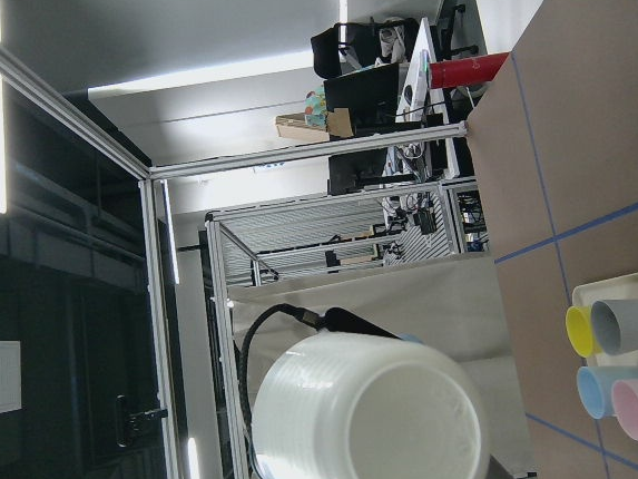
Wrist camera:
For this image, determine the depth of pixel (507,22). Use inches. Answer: 51.4in.
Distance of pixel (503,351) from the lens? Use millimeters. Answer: 1893mm.
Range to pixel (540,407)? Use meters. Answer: 1.208m.
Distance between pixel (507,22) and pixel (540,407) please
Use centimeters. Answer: 95.2cm.
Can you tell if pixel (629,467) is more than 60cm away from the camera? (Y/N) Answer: Y.
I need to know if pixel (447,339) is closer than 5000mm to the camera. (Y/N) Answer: Y.
